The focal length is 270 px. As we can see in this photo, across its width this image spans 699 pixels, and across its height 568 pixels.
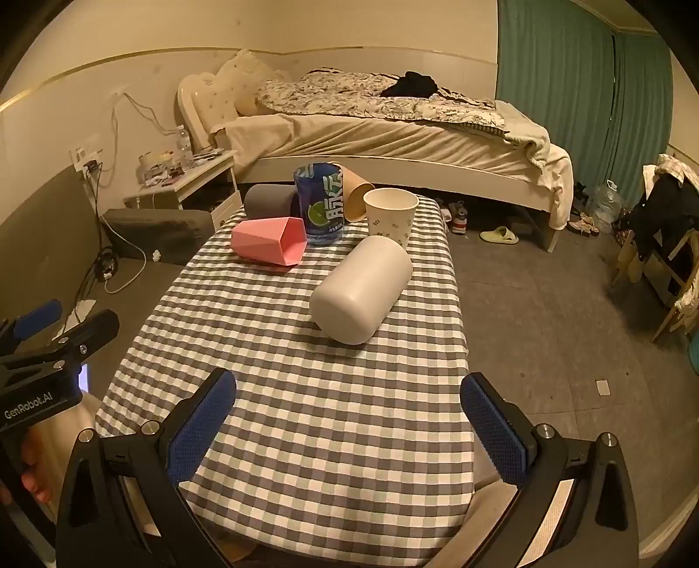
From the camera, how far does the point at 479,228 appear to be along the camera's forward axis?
1.417 metres

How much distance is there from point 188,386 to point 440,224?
44.5cm

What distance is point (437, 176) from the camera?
1.154 m

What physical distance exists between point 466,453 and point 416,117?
4.230 ft

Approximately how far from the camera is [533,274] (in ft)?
3.720

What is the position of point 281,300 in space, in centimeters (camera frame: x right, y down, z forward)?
(-8.2, 0.9, 31.7)

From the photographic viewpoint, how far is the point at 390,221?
324 millimetres

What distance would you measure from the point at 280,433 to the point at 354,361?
0.099m

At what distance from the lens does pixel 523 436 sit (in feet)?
0.199

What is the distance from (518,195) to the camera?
1.104m

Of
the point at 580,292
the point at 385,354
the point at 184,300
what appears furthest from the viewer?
the point at 580,292

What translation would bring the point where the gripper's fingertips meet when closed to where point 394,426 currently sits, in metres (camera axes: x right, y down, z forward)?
(0.038, 0.077, 0.078)

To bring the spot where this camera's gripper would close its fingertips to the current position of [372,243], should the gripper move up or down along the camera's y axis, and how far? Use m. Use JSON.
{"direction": "up", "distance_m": 0.089}

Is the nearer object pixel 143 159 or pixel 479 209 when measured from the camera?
pixel 143 159

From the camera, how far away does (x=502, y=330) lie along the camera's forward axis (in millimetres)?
905

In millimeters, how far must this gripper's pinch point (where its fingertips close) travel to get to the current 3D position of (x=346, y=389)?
118

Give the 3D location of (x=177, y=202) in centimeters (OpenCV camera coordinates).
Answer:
(-67.9, -35.9, 86.7)

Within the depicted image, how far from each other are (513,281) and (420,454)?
3.861 ft

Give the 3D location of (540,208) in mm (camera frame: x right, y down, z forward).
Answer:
(1014, -450, 1111)

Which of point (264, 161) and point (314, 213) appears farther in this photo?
point (264, 161)

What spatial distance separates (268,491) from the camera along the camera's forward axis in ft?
0.541

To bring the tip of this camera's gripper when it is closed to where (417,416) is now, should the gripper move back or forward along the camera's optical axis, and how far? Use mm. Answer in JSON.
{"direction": "forward", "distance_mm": 83}

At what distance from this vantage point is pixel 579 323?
892 mm

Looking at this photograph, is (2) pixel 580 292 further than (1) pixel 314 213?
Yes

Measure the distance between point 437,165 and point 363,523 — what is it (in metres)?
1.305

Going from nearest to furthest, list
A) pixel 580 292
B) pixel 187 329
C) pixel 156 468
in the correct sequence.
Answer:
pixel 156 468
pixel 187 329
pixel 580 292

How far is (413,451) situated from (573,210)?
8.508 feet
